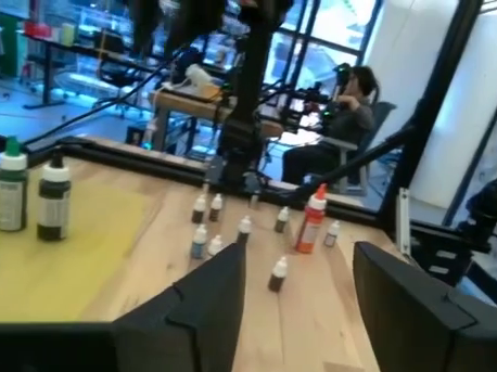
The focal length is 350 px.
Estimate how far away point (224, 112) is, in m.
1.928
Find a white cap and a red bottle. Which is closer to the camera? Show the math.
White cap: at (281, 266), depth ~ 46.6 cm
Red bottle: at (315, 210), depth ~ 58.1 cm
Depths: 46.6 < 58.1
Closer: white cap
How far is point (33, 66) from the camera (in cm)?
421.4
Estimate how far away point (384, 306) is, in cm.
8.3
